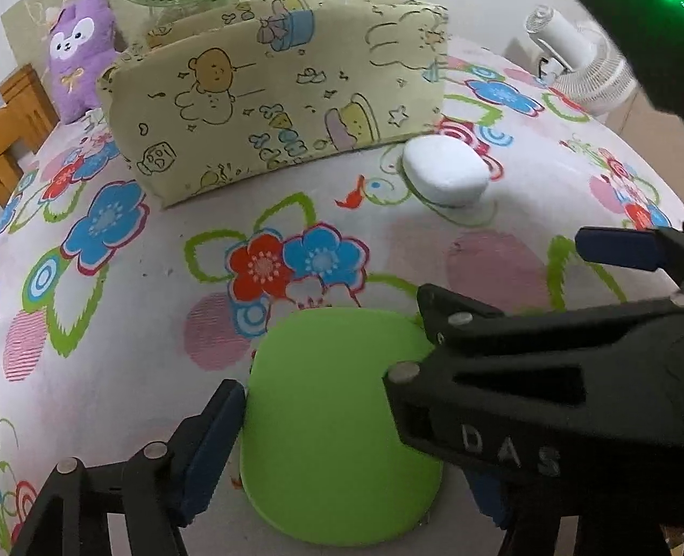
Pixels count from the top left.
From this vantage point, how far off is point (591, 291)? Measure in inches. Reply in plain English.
The depth of point (591, 291) is 5.6 in.

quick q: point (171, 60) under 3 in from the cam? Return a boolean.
False

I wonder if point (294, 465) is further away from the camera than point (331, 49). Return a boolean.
False

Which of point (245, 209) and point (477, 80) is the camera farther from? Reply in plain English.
From the camera's viewpoint, the farther of point (245, 209) and point (477, 80) is point (477, 80).

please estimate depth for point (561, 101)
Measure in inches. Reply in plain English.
The distance between the lens and point (561, 101) is 11.1 in.

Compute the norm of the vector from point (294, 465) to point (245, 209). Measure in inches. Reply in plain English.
A string stretched from point (294, 465) to point (245, 209) would measure 5.5 in.

